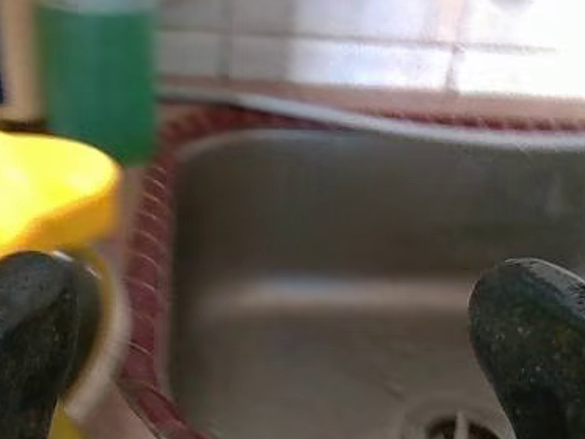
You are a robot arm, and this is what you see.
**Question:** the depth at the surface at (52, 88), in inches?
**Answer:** 12.6

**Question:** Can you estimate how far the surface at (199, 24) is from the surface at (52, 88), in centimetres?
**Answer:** 19.8

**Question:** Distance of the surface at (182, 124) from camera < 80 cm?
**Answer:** yes

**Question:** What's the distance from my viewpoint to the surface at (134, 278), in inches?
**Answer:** 9.9

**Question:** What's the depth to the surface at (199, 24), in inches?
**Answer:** 19.3

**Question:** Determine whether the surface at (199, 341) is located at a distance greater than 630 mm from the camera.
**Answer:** no

